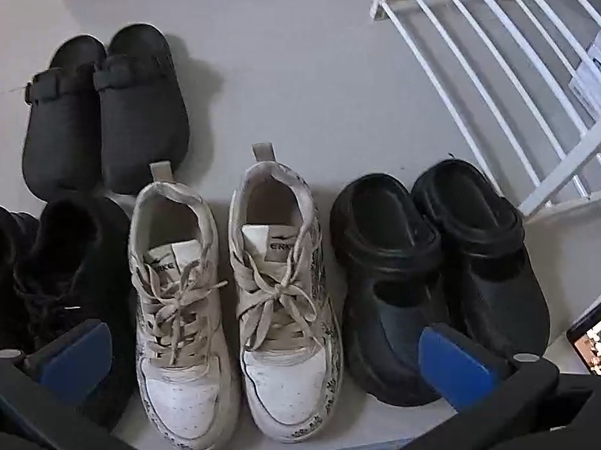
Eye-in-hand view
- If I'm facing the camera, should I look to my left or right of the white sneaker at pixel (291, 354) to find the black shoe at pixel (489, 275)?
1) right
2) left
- 2
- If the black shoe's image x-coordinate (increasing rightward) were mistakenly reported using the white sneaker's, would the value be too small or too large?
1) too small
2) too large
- 1
